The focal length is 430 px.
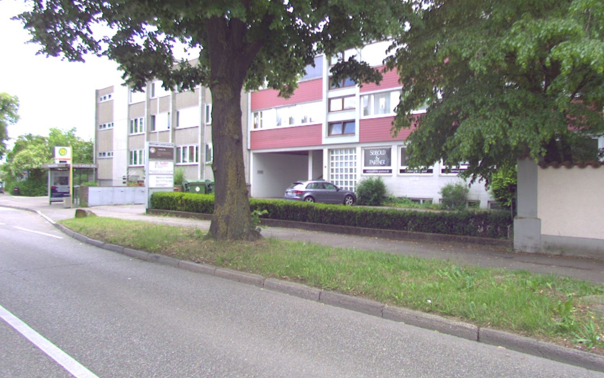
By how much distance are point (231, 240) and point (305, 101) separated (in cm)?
2207

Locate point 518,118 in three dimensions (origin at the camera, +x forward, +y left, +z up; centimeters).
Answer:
(744, -386, 122)

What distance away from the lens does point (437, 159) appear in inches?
417

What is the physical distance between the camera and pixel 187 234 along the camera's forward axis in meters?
11.6

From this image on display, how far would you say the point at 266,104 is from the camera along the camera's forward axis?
32782 mm

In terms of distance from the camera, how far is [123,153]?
47986mm

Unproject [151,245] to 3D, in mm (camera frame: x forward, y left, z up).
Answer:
(9571, 3190, -1160)

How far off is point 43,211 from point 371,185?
17942 millimetres

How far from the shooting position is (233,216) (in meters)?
8.88

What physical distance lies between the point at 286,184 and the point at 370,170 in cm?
1208

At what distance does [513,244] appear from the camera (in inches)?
344

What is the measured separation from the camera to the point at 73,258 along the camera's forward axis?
9.38 metres

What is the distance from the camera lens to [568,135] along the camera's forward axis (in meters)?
8.69

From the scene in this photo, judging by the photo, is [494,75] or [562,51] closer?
[562,51]

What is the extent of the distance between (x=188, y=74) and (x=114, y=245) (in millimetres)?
4323

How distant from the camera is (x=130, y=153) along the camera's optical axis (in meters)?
48.2

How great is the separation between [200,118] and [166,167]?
1723cm

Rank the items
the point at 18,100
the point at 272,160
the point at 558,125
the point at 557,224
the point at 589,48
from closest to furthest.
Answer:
the point at 589,48
the point at 558,125
the point at 557,224
the point at 272,160
the point at 18,100

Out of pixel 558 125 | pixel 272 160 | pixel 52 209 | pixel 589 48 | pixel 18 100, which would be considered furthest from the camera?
pixel 18 100

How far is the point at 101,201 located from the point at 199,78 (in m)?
18.1

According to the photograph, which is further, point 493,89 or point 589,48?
point 493,89

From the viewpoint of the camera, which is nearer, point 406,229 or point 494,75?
point 494,75

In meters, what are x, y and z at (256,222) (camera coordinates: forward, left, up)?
(9.57, 0.96, -0.71)
